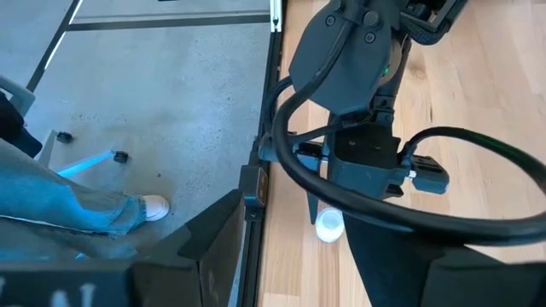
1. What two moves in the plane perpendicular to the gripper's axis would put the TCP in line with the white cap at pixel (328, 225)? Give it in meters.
Right by 0.053 meters, down by 0.129 meters
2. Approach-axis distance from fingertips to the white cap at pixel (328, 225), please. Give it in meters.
Approx. 0.160 meters
